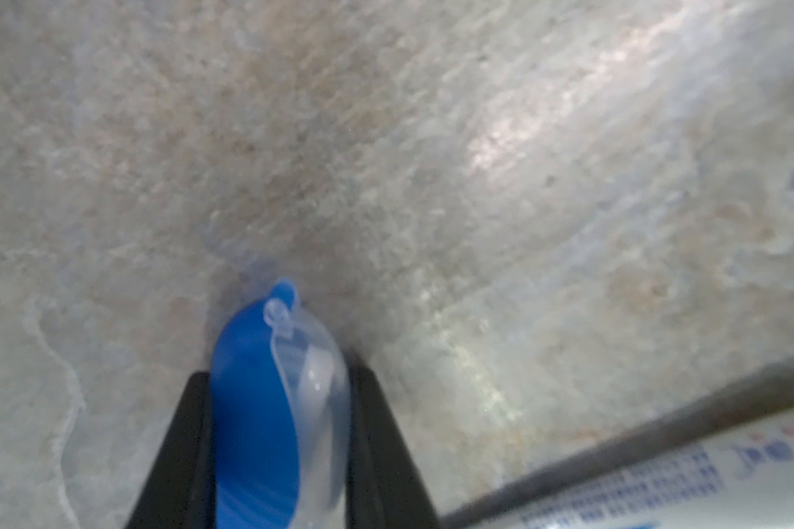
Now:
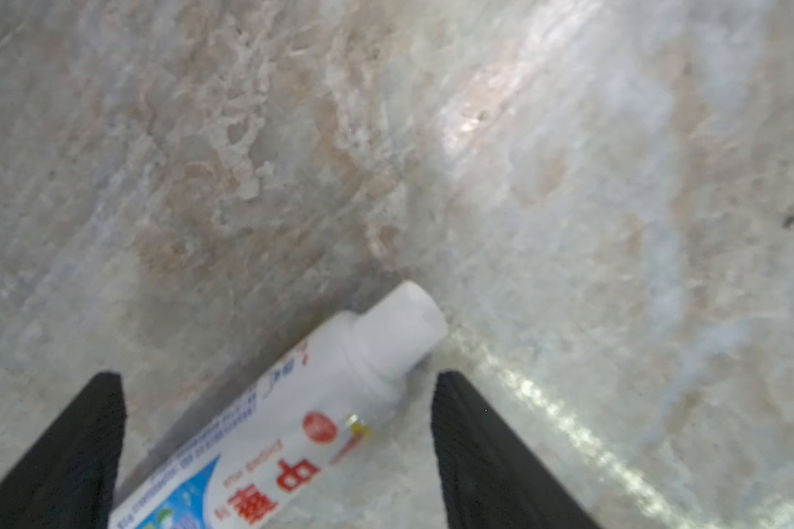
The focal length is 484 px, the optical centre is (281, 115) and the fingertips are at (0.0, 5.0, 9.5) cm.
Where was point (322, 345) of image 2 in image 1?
out of view
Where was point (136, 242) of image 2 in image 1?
[611, 274]
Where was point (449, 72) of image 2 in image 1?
out of view
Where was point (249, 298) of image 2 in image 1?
[712, 359]
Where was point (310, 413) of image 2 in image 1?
out of view
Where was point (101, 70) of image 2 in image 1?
[678, 74]
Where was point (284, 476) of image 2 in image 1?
out of view
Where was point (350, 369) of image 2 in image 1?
out of view
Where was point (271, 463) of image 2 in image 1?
out of view
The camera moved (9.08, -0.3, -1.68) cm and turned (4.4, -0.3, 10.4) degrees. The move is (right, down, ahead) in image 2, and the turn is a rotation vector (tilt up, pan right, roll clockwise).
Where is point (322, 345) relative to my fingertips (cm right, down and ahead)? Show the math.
Same point in image 1: out of view, so can't triangulate
Depth ≈ 8.9 cm
Right of the camera ≈ 0.8 cm
Down from the camera ≈ 4.0 cm
Offset = (right, down, depth) - fingertips = (0.8, 4.0, 8.9) - (0.0, 5.0, 9.5) = (0.8, -1.0, -0.6) cm
Would closing now pinch that exact spot? maybe
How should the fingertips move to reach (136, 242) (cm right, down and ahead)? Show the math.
Same point in image 1: (611, 274)
Lens distortion: small
Without the rotation = (611, 274) rotated by (-4.4, 0.3, -10.4) degrees = (650, 252)
Parallax in x = 650 - 136 = 514 px
Pixels from centre = 650 - 281 = 369 px
Depth = (focal length × move right - pixels from centre × move ahead) / parallax = (484 × 9.08 - 369 × (-1.68)) / 514 = (4394.72 - (-619.92)) / 514 = 5014.64 / 514 = 9.8 cm
Right of the camera ≈ -2.9 cm
Down from the camera ≈ 2.4 cm
Offset = (right, down, depth) - fingertips = (-2.9, 2.4, 9.8) - (0.0, 5.0, 9.5) = (-2.9, -2.6, 0.3) cm
Would closing now pinch that exact spot? no
